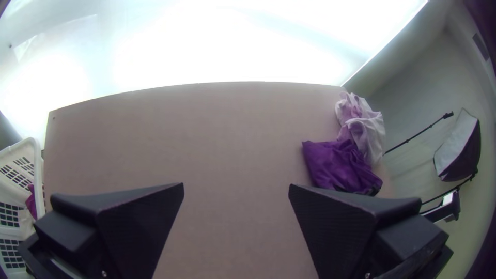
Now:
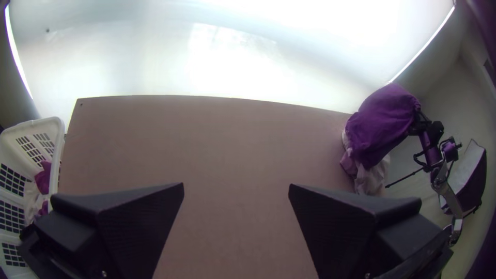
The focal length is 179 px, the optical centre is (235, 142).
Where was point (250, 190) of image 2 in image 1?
[251, 183]
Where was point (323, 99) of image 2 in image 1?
[311, 74]
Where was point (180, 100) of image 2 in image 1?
[160, 93]
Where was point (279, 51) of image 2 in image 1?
[262, 28]
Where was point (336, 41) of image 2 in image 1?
[321, 13]
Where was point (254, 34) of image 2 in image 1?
[234, 12]
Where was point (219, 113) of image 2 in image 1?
[205, 101]
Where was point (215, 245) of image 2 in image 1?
[223, 248]
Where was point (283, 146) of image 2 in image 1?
[278, 129]
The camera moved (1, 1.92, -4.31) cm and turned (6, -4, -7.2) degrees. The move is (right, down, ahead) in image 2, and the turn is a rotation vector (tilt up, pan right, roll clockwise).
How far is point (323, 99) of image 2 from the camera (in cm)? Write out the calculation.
Match in image 1: (311, 74)
Lens distortion: too large to triangulate
Estimated depth ≈ 88.7 cm
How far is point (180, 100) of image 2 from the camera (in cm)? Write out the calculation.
Match in image 1: (160, 93)
Lens distortion: too large to triangulate
Estimated depth ≈ 46.5 cm
